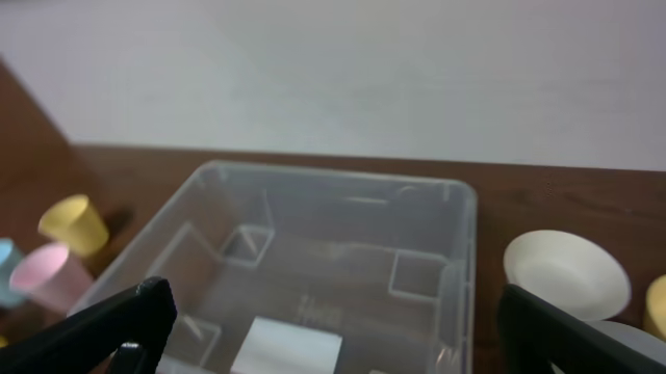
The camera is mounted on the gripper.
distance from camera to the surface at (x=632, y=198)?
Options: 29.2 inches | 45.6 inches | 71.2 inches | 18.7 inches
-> 18.7 inches
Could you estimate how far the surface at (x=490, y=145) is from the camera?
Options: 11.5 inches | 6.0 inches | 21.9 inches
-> 21.9 inches
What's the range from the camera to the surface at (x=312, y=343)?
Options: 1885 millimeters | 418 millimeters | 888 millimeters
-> 418 millimeters
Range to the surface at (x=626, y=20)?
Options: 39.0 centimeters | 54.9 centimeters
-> 39.0 centimeters
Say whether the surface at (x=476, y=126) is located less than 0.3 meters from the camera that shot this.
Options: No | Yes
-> No
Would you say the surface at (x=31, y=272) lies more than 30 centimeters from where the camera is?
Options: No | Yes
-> Yes
